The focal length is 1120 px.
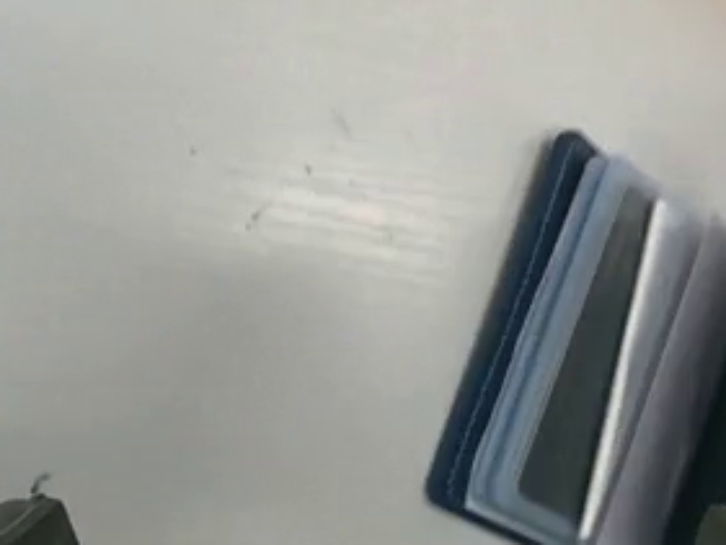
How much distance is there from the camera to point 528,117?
291 millimetres

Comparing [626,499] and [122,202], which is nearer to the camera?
[122,202]

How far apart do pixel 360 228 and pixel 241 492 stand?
66 millimetres

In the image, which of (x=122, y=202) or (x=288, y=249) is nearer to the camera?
(x=122, y=202)

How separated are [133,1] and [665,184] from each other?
0.163 metres

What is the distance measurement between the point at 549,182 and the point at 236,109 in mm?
89

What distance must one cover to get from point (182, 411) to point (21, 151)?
59 millimetres

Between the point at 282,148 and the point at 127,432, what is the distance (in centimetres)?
7.0

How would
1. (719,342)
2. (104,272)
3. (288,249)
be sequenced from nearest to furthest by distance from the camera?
(104,272) < (288,249) < (719,342)

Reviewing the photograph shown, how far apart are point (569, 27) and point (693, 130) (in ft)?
0.183

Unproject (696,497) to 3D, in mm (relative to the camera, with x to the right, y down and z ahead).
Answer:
(85, 57, 276)

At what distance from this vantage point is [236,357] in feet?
0.780

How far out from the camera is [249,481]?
0.238m

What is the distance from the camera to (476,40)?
0.925ft

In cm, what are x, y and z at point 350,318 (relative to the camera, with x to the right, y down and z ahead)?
(-0.3, 1.1, 25.5)

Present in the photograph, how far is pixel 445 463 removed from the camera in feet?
0.878

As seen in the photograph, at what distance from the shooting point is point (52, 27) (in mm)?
219

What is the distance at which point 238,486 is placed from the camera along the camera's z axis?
0.774 feet

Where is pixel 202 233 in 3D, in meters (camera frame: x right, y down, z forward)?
(-0.033, -0.007, 0.235)

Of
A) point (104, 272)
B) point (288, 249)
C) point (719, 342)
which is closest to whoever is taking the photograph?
point (104, 272)

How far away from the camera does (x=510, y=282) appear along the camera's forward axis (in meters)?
0.283

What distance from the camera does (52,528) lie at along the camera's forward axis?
14.1cm

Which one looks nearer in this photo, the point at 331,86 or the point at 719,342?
the point at 331,86
